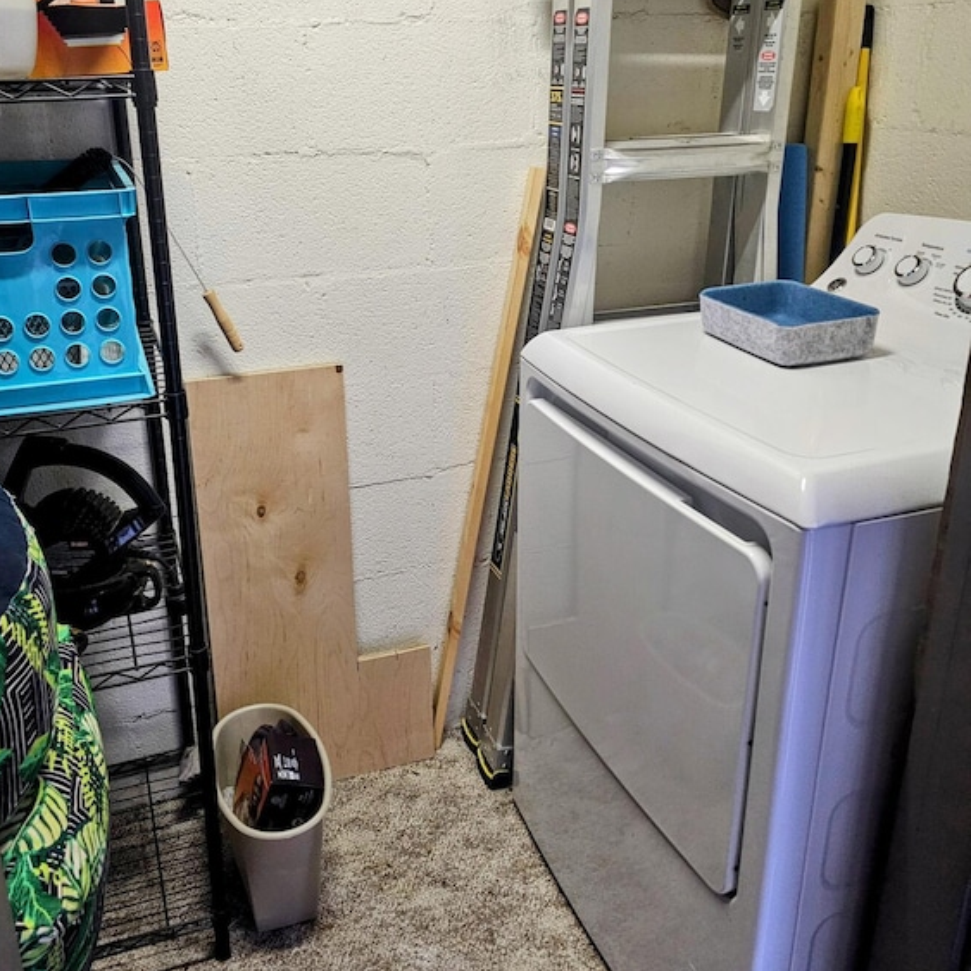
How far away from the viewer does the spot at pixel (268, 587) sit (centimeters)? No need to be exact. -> 212cm
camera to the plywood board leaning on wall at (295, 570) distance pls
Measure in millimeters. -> 2125mm
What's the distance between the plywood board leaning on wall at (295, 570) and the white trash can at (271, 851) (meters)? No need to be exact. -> 0.51m
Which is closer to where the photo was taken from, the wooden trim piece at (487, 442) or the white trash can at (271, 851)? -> The white trash can
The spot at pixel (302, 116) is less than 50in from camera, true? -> No
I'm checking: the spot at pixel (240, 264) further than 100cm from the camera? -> Yes
